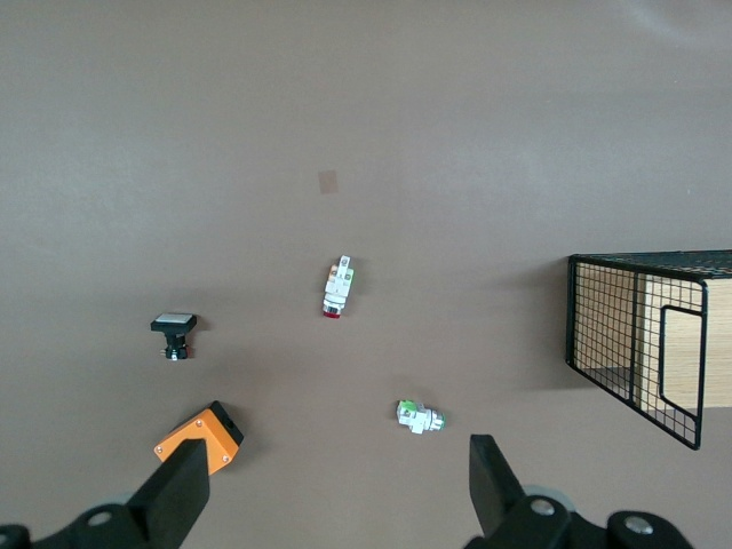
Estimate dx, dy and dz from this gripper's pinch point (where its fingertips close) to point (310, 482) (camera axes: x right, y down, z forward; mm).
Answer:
(-77, 236, 486)

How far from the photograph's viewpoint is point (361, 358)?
0.626 metres

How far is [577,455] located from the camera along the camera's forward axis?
65.0cm

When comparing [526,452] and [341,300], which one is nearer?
[341,300]

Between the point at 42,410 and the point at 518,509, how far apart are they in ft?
2.426

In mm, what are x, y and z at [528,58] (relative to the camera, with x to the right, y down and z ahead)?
(208, -288, 575)

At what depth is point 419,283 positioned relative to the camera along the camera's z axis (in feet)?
2.011

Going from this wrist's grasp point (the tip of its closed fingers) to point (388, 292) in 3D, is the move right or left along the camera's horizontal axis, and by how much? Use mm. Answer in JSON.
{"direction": "right", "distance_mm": 36}

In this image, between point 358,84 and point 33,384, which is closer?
point 358,84

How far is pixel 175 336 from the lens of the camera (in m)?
0.595

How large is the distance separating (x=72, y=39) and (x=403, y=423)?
66.1cm

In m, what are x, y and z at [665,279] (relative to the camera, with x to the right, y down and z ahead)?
(0.288, 0.000, 0.428)

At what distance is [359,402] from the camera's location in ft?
2.083

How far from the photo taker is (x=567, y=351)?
2.054ft

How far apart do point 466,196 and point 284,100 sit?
27.2 centimetres

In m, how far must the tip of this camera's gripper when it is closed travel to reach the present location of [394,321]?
0.458

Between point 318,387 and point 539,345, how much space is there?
0.319 meters

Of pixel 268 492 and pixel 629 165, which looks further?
pixel 268 492

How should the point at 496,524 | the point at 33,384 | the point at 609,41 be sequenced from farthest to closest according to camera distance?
the point at 33,384 → the point at 609,41 → the point at 496,524

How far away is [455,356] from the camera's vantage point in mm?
628

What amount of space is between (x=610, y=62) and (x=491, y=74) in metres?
0.158

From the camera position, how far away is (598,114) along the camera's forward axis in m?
0.586

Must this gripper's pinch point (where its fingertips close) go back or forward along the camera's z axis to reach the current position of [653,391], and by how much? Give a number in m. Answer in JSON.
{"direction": "forward", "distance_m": 0.289}

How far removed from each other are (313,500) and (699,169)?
71.6 centimetres

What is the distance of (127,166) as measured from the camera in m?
0.586

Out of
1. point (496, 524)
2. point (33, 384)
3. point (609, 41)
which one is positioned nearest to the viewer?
point (496, 524)

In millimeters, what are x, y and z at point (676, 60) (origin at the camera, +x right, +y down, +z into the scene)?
(404, -289, 578)
